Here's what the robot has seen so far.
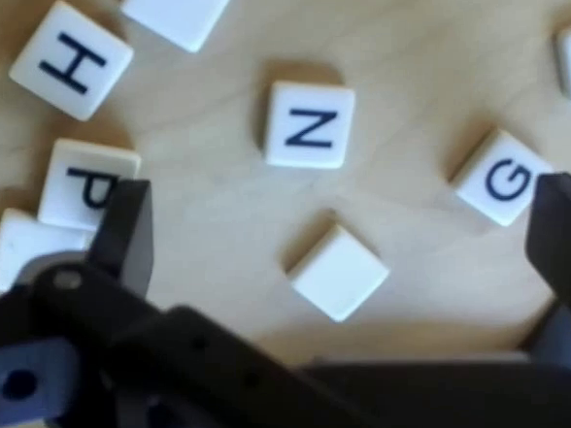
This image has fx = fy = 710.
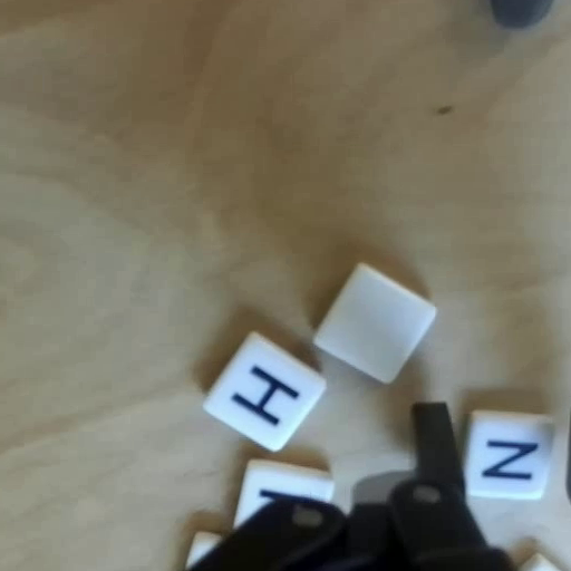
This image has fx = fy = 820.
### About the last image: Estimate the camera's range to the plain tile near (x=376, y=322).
Roughly 6.3 inches.

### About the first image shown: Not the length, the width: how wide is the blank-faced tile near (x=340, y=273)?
Roughly 0.8 inches.

